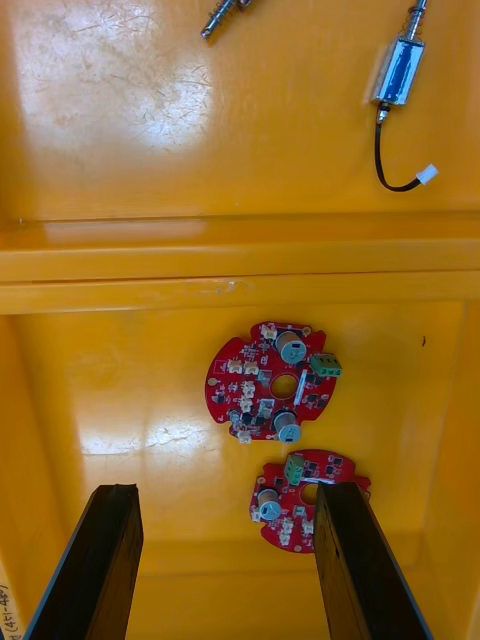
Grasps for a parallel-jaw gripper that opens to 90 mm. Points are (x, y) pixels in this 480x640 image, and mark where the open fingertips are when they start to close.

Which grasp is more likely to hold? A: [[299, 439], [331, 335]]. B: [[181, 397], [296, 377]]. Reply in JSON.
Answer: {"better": "A", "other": "slips"}

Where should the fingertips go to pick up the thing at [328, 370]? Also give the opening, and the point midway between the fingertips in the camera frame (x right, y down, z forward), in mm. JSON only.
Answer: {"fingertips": [[208, 436], [320, 421]], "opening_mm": 81, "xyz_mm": [24, 85, 284]}

